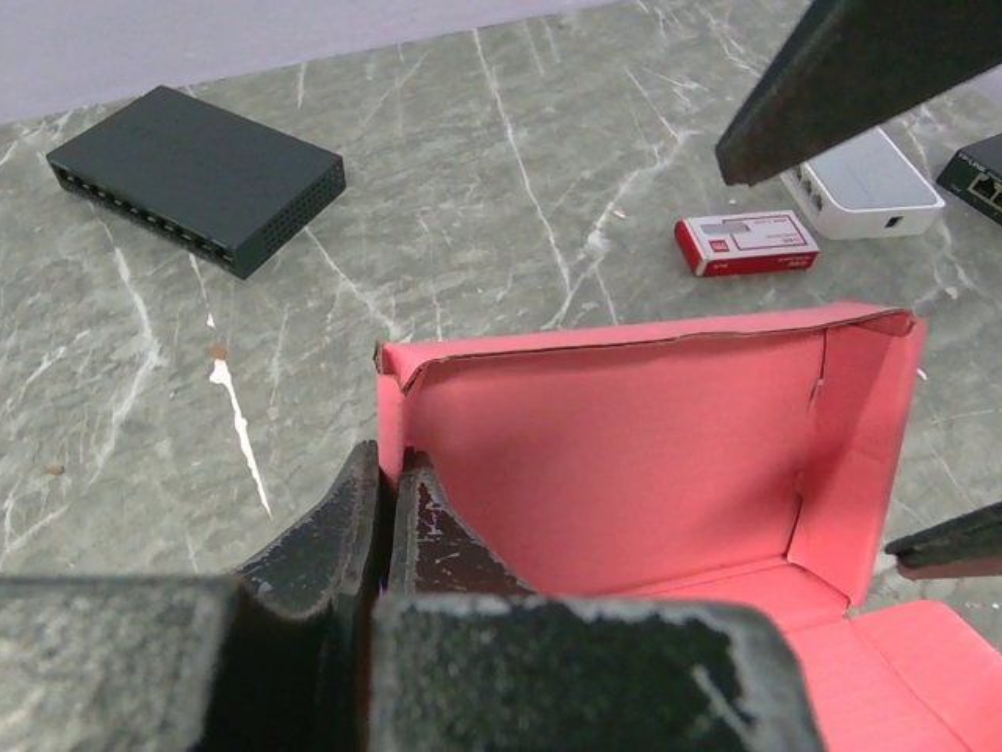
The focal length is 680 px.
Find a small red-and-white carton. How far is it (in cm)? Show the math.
Position in the image: (735, 243)
Opposite edges: (681, 248), (813, 238)
Size in the image = √((813 − 681)² + (248 − 238)²) = 132 px
Physical size ≈ 7.8 cm
Distance = focal length × physical size / size in the image = 680 × 7.8 / 132 = 40.2 cm
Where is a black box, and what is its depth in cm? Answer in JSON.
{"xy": [223, 184], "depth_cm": 40.5}
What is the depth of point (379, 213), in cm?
42.8
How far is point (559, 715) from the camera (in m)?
0.03
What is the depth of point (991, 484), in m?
0.31
